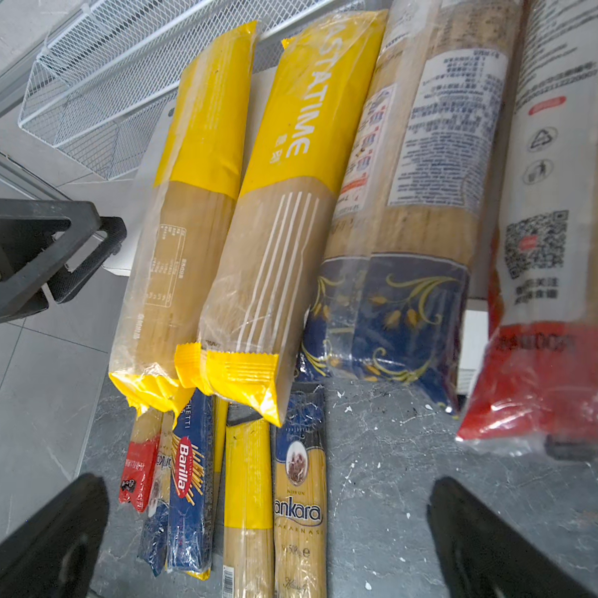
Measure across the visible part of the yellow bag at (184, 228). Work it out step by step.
Actual span ≈ 28.8 cm
Edge pixels: (143, 411), (229, 31)
Span in the image = √((229 − 143)² + (411 − 31)²) = 390 px
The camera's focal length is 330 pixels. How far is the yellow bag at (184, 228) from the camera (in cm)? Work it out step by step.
Distance from the camera = focal length × actual span / span in the image = 330 × 28.8 / 390 = 24.4 cm
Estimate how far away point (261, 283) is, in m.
0.178
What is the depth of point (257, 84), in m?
0.294
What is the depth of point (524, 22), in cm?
17.7
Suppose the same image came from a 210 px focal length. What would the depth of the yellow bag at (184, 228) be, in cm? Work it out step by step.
Distance from the camera = focal length × actual span / span in the image = 210 × 28.8 / 390 = 15.5 cm
